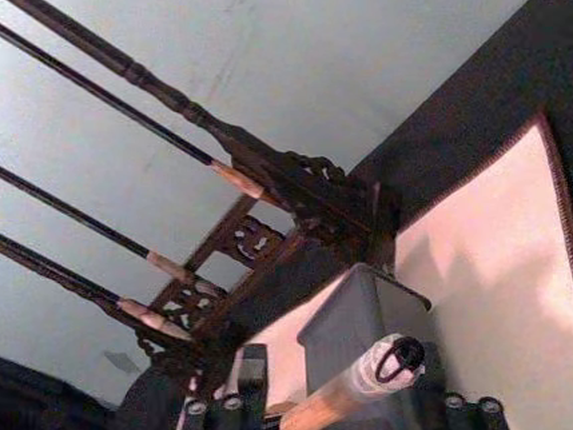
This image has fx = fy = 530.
camera depth of pixel (x=42, y=135) ... 0.602 metres.
range to pixel (x=562, y=226) ... 0.226 metres.
pixel (x=210, y=94) vs pixel (x=430, y=199) farther ... Pixel (x=210, y=94).
additional distance pixel (x=422, y=166) beyond pixel (x=572, y=179) ... 0.152 metres.
pixel (x=489, y=119) z-depth ... 0.340 metres.
pixel (x=210, y=94) / pixel (x=489, y=119) distance ... 0.275 metres.
